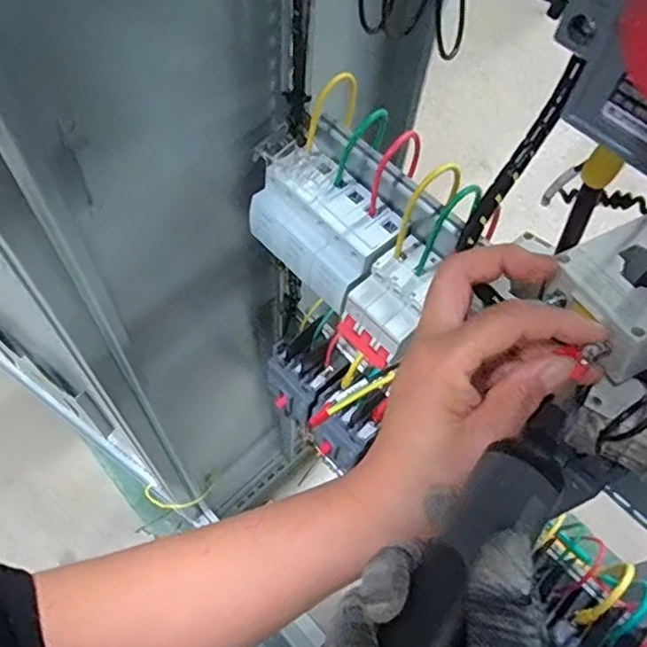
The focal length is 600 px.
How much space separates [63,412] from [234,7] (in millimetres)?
893

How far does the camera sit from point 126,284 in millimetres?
544

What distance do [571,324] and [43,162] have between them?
327 millimetres

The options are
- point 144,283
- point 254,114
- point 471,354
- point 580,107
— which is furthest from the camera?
point 144,283

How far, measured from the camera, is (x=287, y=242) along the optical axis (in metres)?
0.468

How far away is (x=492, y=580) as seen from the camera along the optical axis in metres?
0.207

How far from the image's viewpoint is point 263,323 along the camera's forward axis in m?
0.783

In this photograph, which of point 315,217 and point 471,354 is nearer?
point 471,354

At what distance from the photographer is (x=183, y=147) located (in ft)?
1.561

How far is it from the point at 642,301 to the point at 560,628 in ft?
1.405

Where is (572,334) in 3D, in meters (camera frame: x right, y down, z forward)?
(0.112, 0.005, 0.270)

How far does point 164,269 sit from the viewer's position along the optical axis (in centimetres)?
56.9

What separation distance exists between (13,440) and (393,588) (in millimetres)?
1399

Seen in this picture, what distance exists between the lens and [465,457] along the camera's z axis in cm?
27.1

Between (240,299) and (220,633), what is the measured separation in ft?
1.488

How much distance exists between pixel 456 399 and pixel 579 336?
6.2 centimetres

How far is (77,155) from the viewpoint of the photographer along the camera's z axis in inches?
15.38

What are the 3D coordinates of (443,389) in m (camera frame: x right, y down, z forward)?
(0.054, 0.030, 0.271)

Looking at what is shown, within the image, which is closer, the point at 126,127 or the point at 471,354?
the point at 471,354

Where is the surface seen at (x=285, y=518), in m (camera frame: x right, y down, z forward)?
(-0.018, 0.096, 0.293)

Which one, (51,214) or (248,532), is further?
(51,214)

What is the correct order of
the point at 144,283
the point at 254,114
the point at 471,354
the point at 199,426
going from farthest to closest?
the point at 199,426 → the point at 144,283 → the point at 254,114 → the point at 471,354

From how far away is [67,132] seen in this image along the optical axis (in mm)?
375
